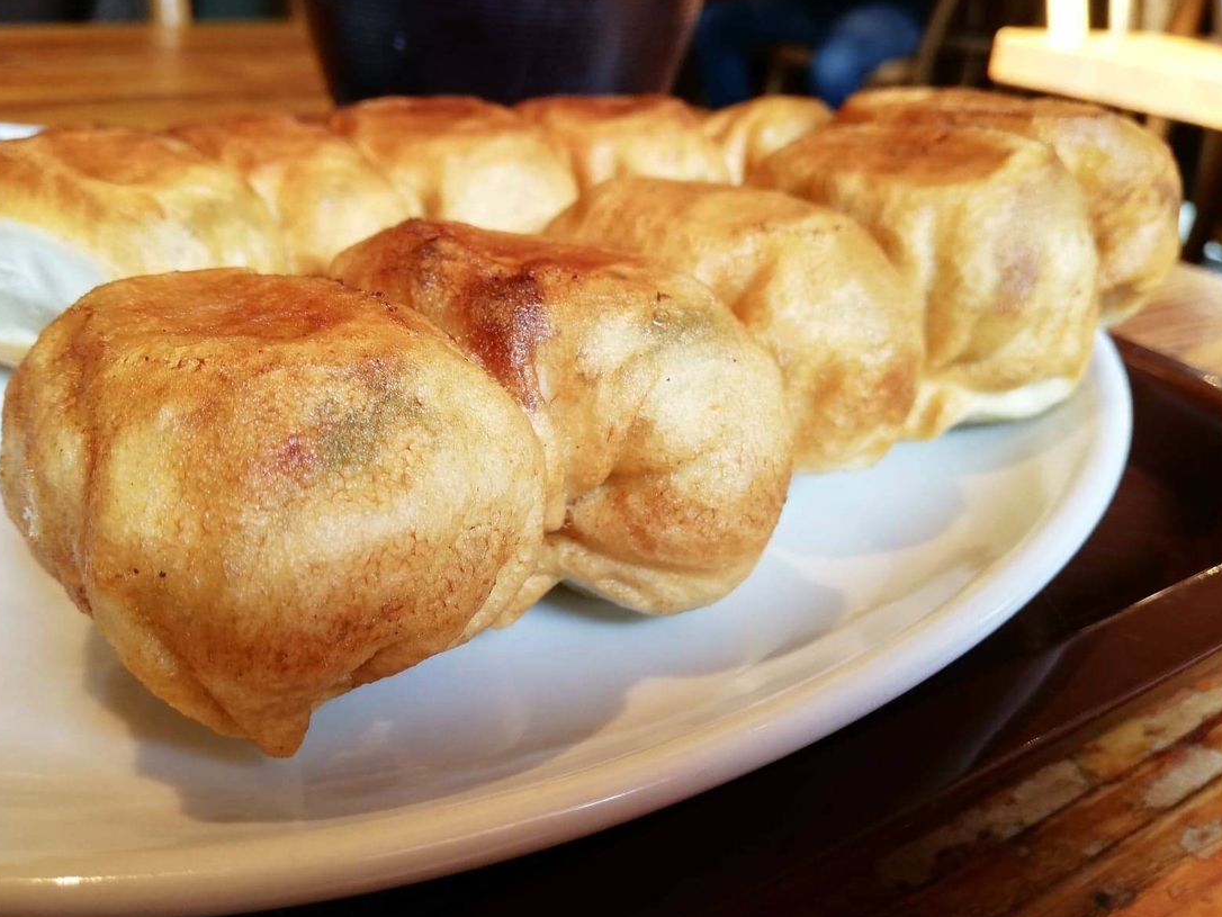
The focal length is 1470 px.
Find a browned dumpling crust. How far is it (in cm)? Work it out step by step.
Pixel: (267, 488)
Endpoints: (3, 416), (533, 562)
Span in the image = √((533 − 3)² + (562 − 416)²) = 550 px
Physical span ≈ 5.5 cm
Distance from the camera = focal length × physical span / span in the image = 1470 × 5.5 / 550 = 14.7 cm
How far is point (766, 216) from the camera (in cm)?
16.4
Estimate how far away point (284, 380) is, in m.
0.15
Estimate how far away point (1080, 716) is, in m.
0.15
